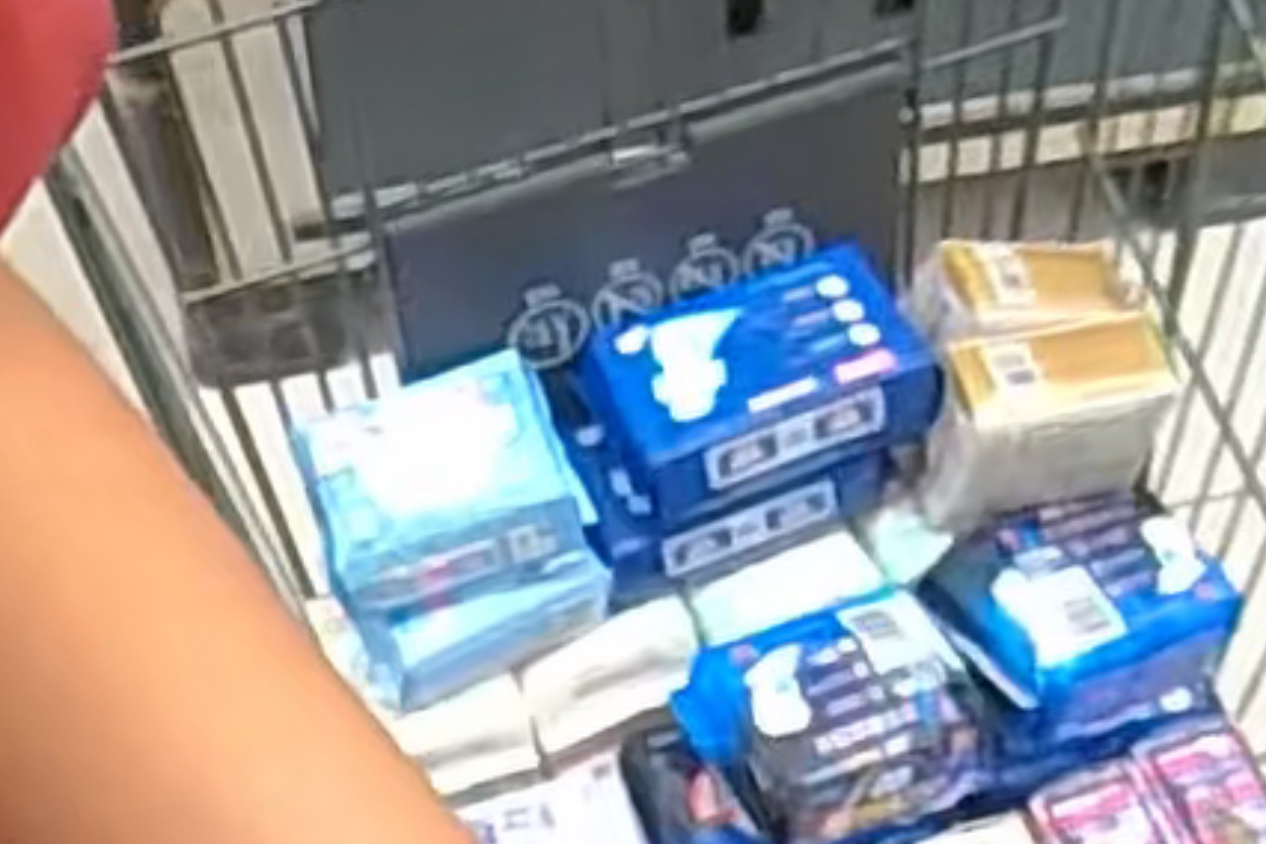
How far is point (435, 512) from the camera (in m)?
0.919
